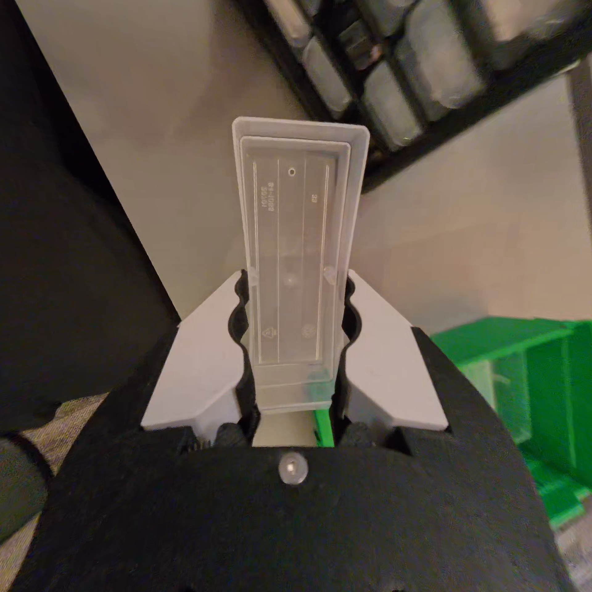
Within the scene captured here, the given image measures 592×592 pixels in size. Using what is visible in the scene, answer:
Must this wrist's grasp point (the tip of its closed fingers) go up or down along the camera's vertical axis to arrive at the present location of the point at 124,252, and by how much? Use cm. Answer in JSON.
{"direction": "up", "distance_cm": 3.1}

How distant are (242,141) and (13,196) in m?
0.250

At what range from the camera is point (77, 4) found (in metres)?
0.217

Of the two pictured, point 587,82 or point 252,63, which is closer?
point 252,63

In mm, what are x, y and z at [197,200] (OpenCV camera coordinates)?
(-101, -97, 254)

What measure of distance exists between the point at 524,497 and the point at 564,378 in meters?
0.355

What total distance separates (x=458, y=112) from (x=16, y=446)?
373 millimetres

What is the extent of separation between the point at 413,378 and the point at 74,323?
319 millimetres

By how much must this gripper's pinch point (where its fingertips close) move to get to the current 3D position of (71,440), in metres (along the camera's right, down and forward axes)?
(-0.779, 0.516, 0.708)

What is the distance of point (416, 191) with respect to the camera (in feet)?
0.998

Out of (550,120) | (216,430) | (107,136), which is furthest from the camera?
(550,120)

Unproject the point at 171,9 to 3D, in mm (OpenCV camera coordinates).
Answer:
(-116, -267, 231)

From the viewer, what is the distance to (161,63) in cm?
23.5

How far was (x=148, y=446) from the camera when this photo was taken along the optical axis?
0.056m

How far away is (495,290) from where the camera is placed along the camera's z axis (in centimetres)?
34.4

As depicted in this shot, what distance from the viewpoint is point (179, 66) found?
0.780 feet

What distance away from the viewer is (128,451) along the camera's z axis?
55 mm

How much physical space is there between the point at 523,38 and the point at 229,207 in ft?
0.754

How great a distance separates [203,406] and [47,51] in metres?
0.343

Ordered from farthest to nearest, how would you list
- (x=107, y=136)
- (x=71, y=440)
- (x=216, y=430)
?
(x=71, y=440)
(x=107, y=136)
(x=216, y=430)

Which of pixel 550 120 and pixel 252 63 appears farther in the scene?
pixel 550 120

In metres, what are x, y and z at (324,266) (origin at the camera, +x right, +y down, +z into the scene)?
(0.018, -0.018, 0.155)

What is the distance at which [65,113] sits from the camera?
0.754 ft

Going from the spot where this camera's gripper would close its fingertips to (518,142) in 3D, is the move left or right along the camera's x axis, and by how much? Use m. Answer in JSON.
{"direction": "right", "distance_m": 0.292}

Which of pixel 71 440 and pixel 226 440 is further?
pixel 71 440

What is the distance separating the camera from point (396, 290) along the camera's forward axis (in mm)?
313

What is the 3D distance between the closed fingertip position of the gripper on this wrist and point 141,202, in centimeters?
19.4
